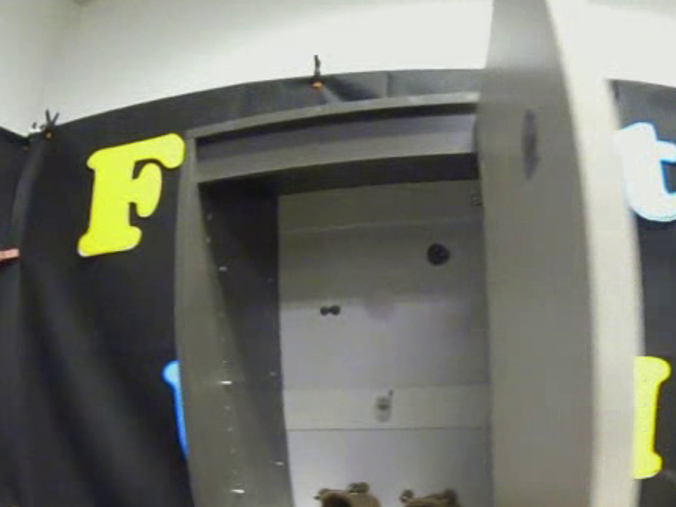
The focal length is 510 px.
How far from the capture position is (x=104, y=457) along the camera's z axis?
969mm

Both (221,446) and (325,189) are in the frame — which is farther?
(325,189)

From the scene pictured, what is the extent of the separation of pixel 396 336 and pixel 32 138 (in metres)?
1.23

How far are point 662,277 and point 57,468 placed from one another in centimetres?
141.2

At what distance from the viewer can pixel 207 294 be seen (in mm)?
628

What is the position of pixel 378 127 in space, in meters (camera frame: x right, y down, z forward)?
(0.040, -0.164, 0.567)

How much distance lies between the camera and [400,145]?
1.841 feet

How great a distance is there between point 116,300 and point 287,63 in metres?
0.73

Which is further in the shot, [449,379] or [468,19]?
[468,19]

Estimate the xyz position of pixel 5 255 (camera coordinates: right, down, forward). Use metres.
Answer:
(-0.846, -0.054, 1.112)

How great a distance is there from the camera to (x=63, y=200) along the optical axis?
116.4cm

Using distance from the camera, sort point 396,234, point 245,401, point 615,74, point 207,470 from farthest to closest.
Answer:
point 615,74 → point 396,234 → point 245,401 → point 207,470

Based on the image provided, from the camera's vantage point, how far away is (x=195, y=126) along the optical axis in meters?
1.14

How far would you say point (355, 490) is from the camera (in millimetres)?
665

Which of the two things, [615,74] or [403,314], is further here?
[615,74]

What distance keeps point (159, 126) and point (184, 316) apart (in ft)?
2.56

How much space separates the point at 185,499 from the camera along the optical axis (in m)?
0.93

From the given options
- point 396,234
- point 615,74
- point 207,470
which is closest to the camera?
point 207,470

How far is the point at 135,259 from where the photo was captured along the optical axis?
108.3 centimetres

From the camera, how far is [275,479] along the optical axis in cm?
72.0

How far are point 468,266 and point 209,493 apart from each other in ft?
1.73

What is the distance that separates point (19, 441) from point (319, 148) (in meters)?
1.03

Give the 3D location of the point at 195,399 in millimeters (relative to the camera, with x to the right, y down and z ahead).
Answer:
(-170, 183, 557)
